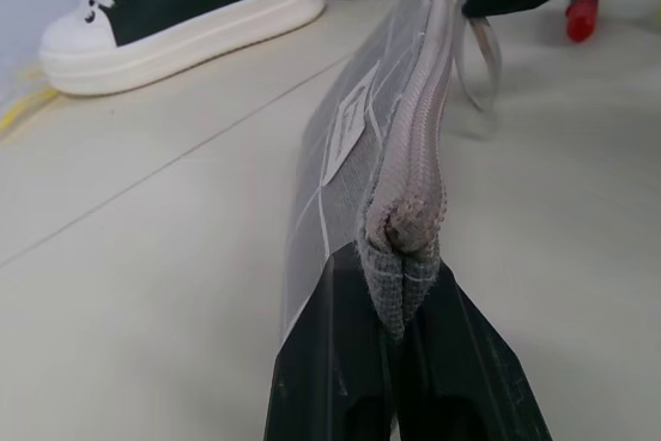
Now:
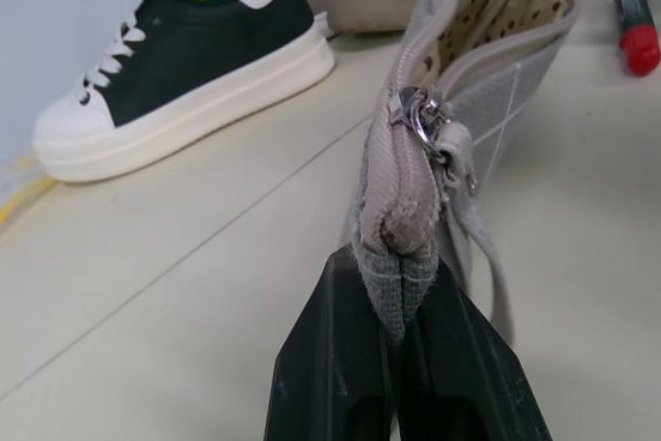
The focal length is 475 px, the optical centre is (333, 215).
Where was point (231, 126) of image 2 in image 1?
[224, 56]
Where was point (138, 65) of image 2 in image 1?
out of view
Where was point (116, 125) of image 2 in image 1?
[118, 44]
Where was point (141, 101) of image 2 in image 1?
[143, 24]
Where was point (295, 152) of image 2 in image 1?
[277, 83]
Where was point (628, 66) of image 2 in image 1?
[566, 33]
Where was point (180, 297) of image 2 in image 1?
[168, 191]
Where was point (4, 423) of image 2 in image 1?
[20, 273]
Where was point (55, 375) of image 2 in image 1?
[62, 243]
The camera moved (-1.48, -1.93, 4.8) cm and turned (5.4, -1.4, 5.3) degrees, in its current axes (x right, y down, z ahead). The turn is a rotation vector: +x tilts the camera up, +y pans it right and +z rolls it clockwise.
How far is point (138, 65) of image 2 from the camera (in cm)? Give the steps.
Match in image 1: out of view, so can't triangulate
Depth ~ 35.2 cm
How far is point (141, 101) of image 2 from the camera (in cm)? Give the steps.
Match in image 1: (143, 24)
Lens distortion: small
Corrected for the turn = (143, 24) rotated by (-5.4, 1.4, -5.3) degrees = (148, 93)
Parallax in y = 93 - 101 = -8 px, too small to triangulate
Depth ~ 35.6 cm
